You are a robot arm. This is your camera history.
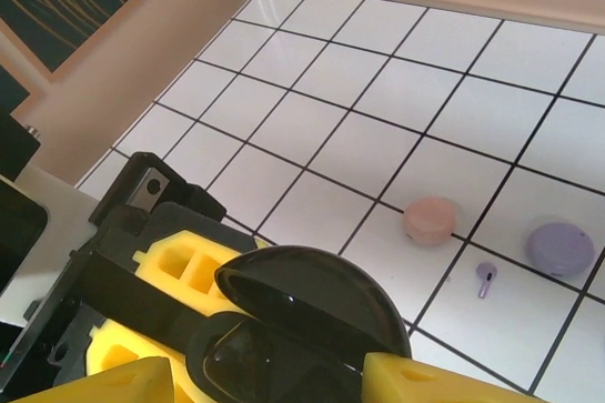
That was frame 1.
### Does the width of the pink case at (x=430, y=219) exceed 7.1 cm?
no

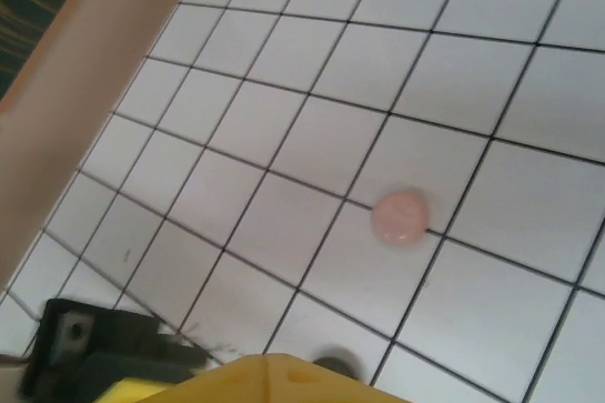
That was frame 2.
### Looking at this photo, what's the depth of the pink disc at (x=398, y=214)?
38.5 cm

